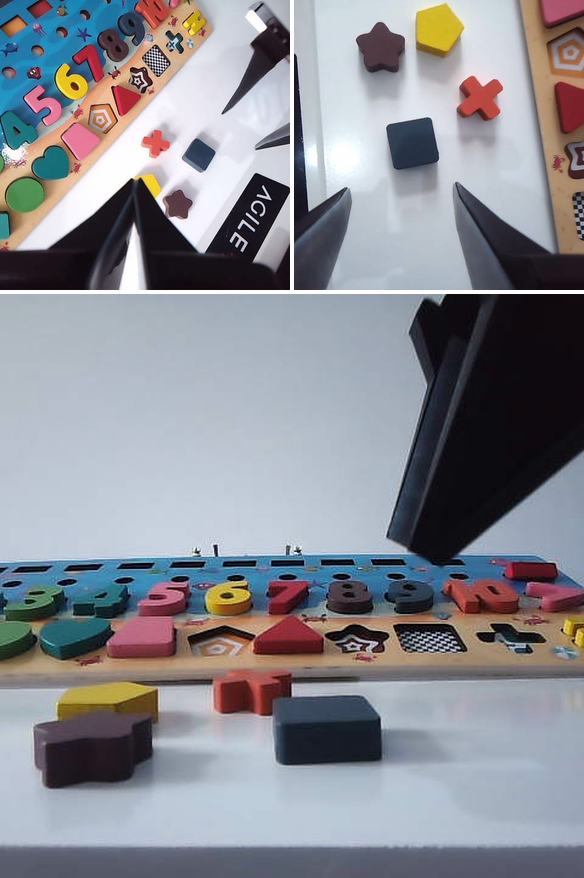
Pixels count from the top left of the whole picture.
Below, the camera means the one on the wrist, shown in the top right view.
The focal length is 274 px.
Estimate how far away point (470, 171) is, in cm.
20.8
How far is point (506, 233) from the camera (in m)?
0.073
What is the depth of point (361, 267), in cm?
19.6
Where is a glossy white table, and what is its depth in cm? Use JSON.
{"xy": [372, 242], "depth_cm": 19.8}
